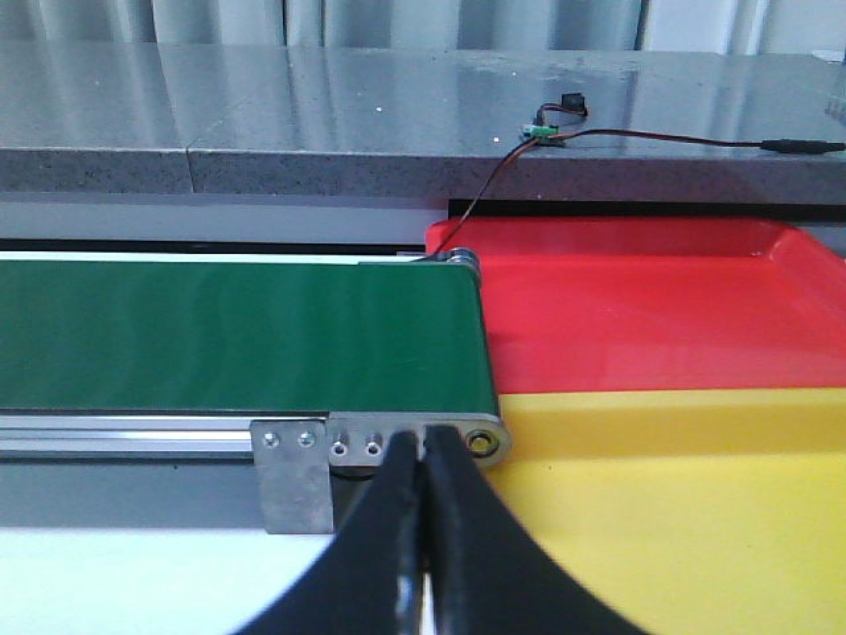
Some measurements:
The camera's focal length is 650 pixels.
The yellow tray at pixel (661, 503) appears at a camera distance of 33.1 cm.
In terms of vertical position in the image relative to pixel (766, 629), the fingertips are further up.
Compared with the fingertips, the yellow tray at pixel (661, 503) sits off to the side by 11.8 cm to the right.
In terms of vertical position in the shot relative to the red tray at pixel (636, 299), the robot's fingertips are further down.
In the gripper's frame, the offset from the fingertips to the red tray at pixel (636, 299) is 16.8 cm to the right, 11.1 cm down and 39.5 cm forward.
